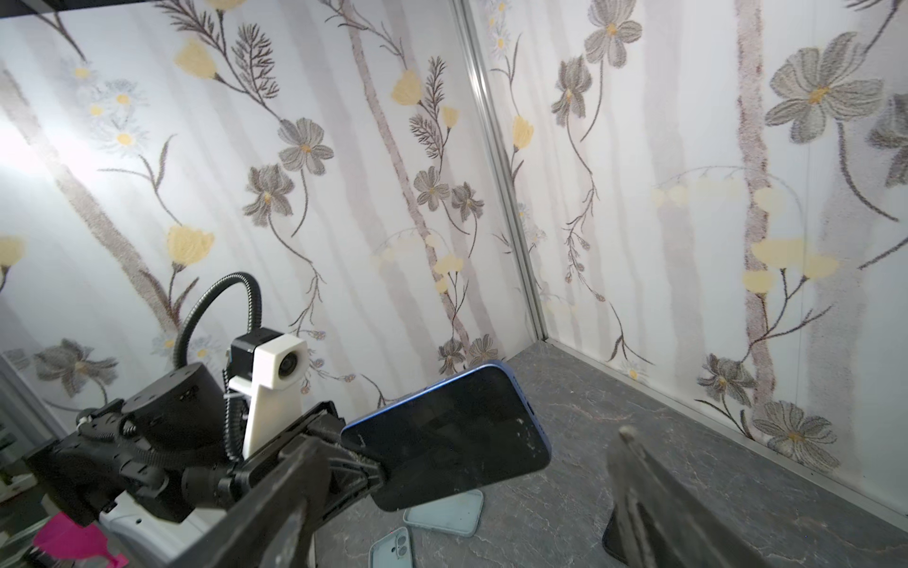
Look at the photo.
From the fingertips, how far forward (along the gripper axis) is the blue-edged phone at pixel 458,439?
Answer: around 83mm
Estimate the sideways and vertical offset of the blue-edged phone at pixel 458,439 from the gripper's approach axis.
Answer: 3mm left and 102mm down
